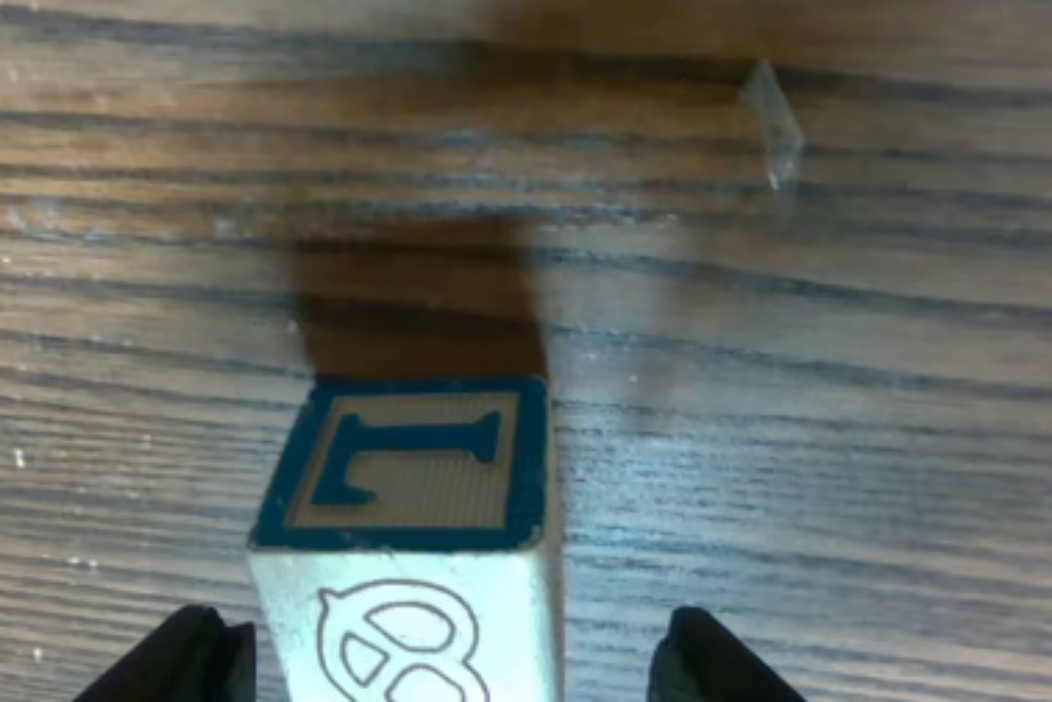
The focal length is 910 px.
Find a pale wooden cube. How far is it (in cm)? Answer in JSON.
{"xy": [407, 522], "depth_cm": 8.8}
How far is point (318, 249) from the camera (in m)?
0.104
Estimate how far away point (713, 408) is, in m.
0.107
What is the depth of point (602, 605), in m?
0.126
